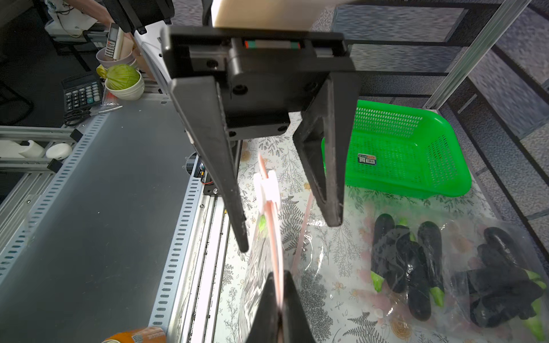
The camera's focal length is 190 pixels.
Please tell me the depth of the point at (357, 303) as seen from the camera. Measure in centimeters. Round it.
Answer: 41 centimeters
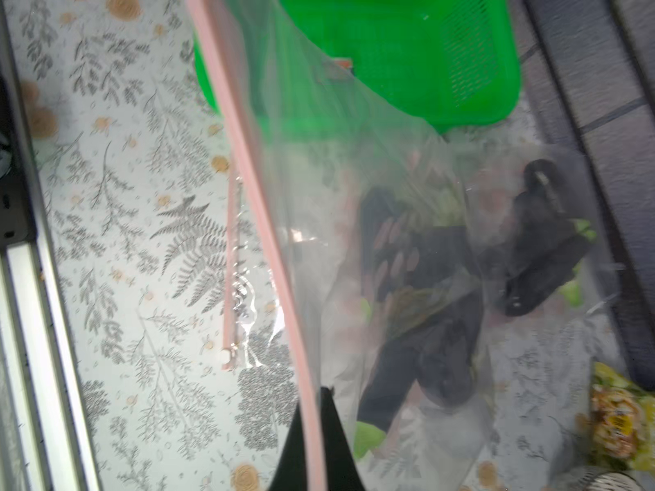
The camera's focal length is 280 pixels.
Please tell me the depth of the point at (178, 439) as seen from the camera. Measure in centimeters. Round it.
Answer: 30 centimeters
